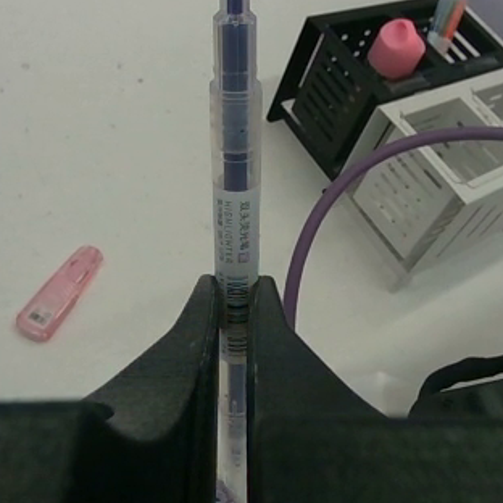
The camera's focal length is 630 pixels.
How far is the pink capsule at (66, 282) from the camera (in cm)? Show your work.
Physical size ~ 8.7 cm
Edge pixels: (26, 338), (93, 247)
Size in the image = sqrt((93 - 26)**2 + (338 - 247)**2) = 113 px
Depth = focal length * physical size / size in the image = 630 * 8.7 / 113 = 48.5 cm
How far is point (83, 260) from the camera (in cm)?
48.3
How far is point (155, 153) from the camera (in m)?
0.576
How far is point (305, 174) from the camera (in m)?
0.613
